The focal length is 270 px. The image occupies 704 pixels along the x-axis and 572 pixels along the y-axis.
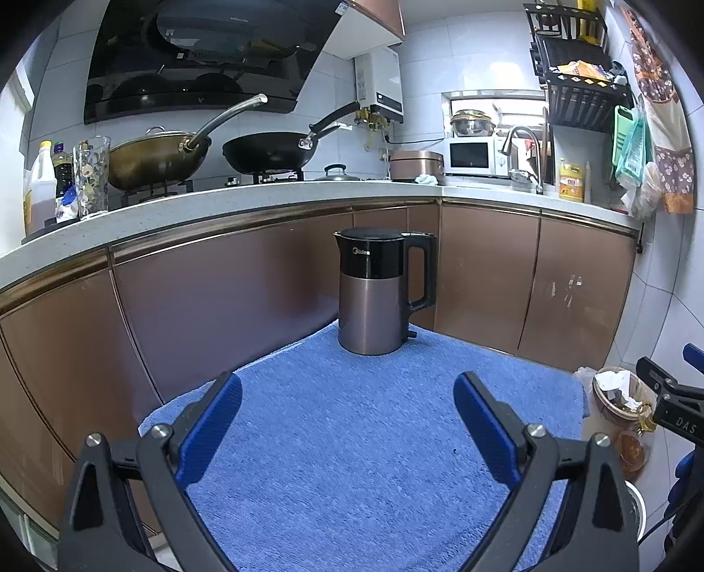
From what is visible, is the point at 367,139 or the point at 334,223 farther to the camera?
the point at 367,139

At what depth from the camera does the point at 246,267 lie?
483 millimetres

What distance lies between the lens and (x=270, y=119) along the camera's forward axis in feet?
3.203

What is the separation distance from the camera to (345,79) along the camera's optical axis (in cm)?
120.1

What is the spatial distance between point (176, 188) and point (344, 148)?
1036mm

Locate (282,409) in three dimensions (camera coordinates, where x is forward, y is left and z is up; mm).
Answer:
(403, 107, -183)

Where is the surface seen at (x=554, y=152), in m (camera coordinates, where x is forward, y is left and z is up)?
(1.021, -1.161, 0.811)

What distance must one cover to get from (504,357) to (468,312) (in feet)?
2.334

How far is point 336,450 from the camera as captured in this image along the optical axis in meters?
0.326

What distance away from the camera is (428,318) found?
123.2cm

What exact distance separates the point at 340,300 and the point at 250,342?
20.7cm

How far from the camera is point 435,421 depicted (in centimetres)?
36.3

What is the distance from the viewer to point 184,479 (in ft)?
0.197

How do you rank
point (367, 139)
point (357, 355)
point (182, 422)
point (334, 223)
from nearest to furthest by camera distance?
point (182, 422) → point (357, 355) → point (334, 223) → point (367, 139)

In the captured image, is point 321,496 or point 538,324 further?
point 538,324

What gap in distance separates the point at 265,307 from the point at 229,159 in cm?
52.7

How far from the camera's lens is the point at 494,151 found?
4.012 ft

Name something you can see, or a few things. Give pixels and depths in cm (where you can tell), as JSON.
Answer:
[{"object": "blue towel", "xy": [361, 440], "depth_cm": 34.1}, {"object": "tan waste basket", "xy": [616, 396]}, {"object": "white counter", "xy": [264, 198], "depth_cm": 47.1}]
